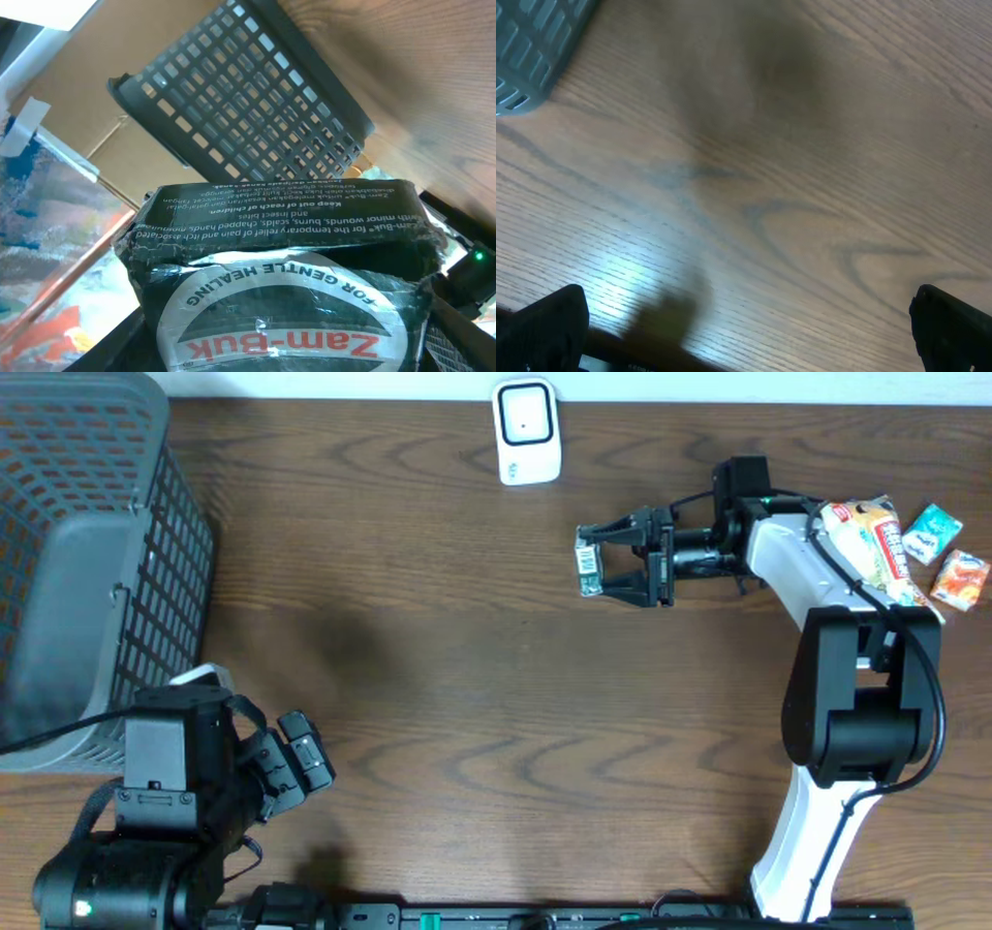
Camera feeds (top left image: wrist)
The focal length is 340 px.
The packet at (278,279) to the point at (309,253), how far in inches? Tell me briefly.
Roughly 0.4 in in a straight line.

The point at (261,282) to the point at (424,85), how far in inches? Tell me briefly.
Roughly 11.8 in in a straight line.

The point at (400,169) to the point at (60,52), how far in inches? Tell me briefly.
Roughly 34.5 in in a straight line.

The point at (456,187) to the point at (63,278), how far in inches? Tell me briefly.
Roughly 44.2 in in a straight line.

Tell me which of the point at (261,282) and the point at (424,85) is more distant from the lens. Tell me briefly.
My answer is the point at (424,85).

Let me know the depth of the packet at (278,279). Measure in inches. Tell me briefly.
Roughly 2.9 in.

